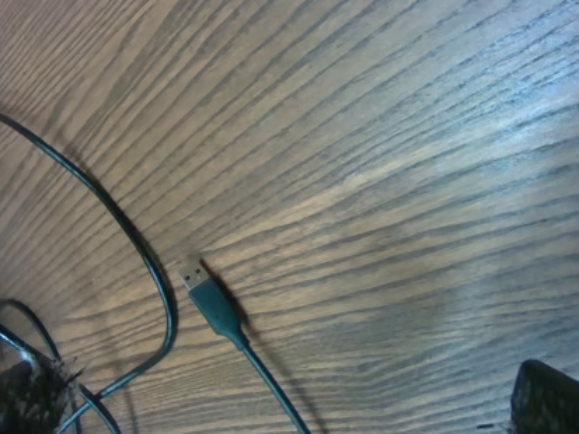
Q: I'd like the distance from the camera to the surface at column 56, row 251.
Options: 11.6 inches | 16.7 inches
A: 11.6 inches
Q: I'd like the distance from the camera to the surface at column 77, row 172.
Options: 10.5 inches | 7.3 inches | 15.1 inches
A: 10.5 inches
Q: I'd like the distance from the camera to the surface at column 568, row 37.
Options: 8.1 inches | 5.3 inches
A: 5.3 inches
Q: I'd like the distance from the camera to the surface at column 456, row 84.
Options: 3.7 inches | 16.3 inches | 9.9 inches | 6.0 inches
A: 6.0 inches
